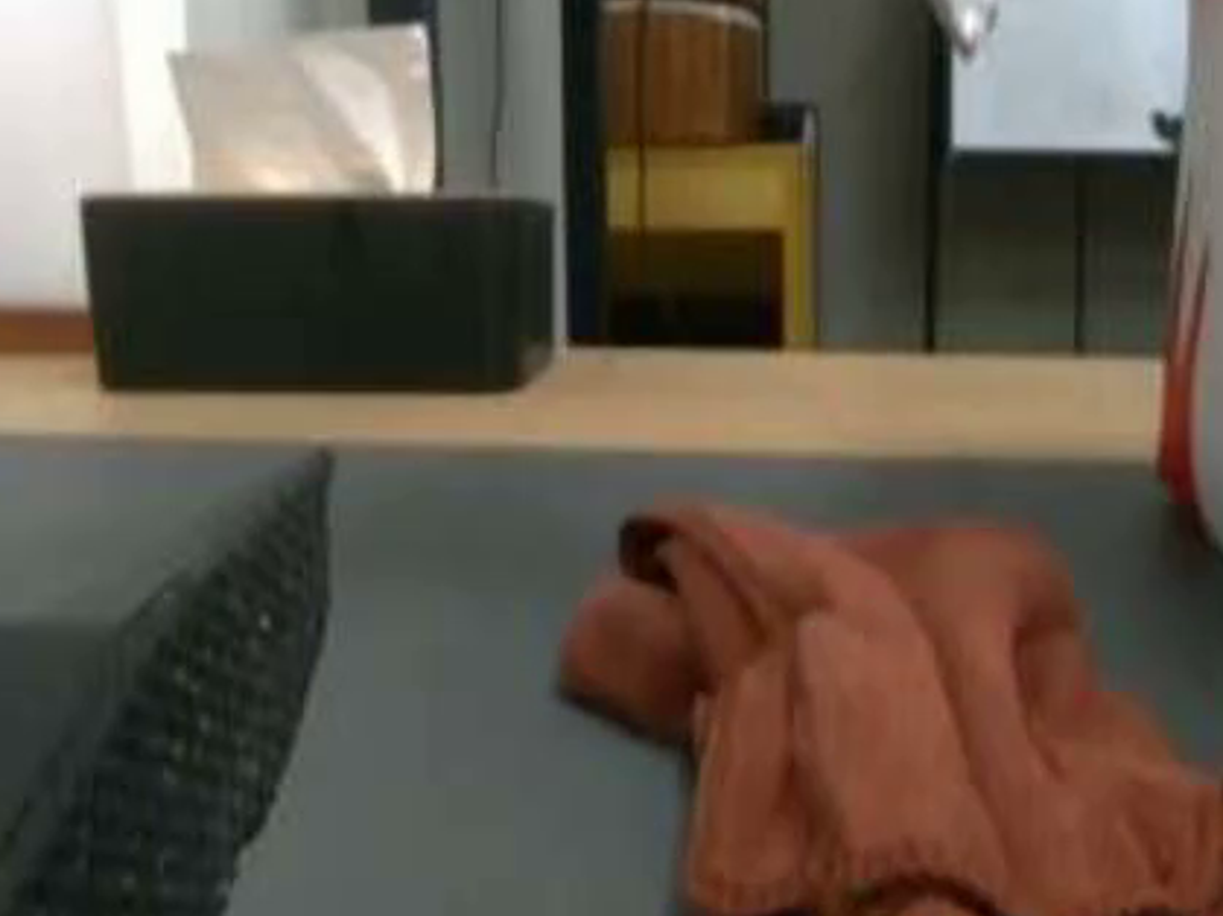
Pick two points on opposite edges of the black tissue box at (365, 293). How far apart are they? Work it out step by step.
Physical span ≈ 24.9 cm
Edge pixels: (91, 291), (552, 295)
Apparent span = √((552 - 91)² + (295 - 291)²) = 461 px
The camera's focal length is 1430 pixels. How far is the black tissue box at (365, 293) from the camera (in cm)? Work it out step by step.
Depth = focal length × physical span / apparent span = 1430 × 24.9 / 461 = 77.2 cm
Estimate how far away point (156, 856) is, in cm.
9.0
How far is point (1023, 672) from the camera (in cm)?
35.5
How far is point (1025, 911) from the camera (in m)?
0.252
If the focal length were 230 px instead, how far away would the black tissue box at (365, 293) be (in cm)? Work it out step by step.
Depth = focal length × physical span / apparent span = 230 × 24.9 / 461 = 12.4 cm
